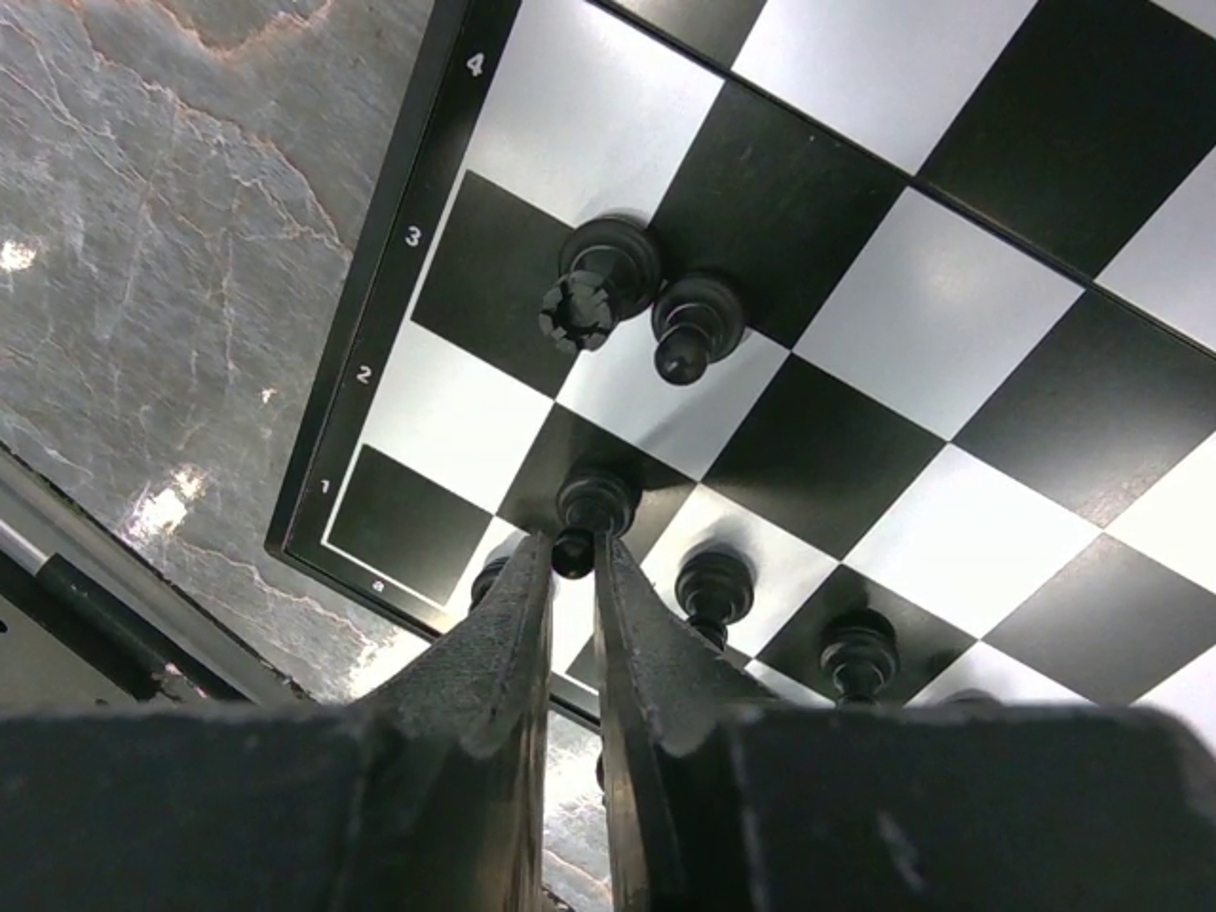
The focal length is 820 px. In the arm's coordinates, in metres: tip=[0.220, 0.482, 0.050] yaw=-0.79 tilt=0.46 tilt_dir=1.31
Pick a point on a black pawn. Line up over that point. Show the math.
Black pawn: pixel (595, 502)
Going straight down, the gripper lands at: (589, 516)
Offset right in the picture ≈ 0.001 m
Offset up in the picture ≈ 0.003 m
Picture right, in the arm's axes = (cos(yaw), sin(yaw)) = (cos(-0.79), sin(-0.79)) = (0.704, -0.710)
Picture up, in the arm's axes = (-sin(yaw), cos(yaw)) = (0.710, 0.704)
Move = offset right * picture right + offset up * picture up = 0.001 * (0.704, -0.710) + 0.003 * (0.710, 0.704) = (0.003, 0.001) m
New position = tip + move = (0.220, 0.482) + (0.003, 0.001) = (0.223, 0.483) m
Length of the move = sqrt(0.003^2 + 0.001^2) = 0.003 m
Lined up to begin with (within 0.02 m)? 0.003 < 0.02, so yes
